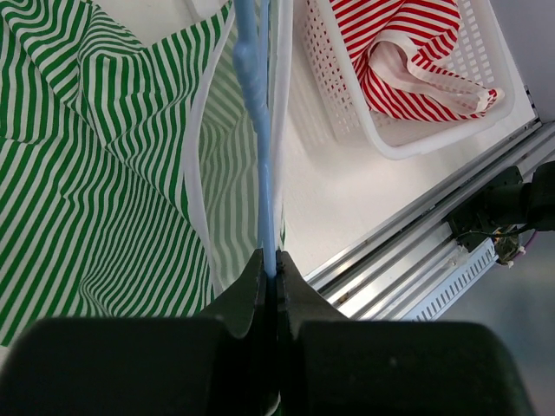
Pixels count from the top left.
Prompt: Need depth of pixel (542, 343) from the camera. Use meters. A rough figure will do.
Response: 0.59 m

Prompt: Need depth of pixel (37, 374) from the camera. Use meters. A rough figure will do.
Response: 0.03 m

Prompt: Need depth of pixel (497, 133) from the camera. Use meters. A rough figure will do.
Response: 0.59 m

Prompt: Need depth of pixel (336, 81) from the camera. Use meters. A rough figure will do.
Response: 0.38 m

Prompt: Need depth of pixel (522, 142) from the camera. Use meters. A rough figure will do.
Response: 0.63 m

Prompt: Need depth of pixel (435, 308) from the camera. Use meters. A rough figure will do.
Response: 0.49 m

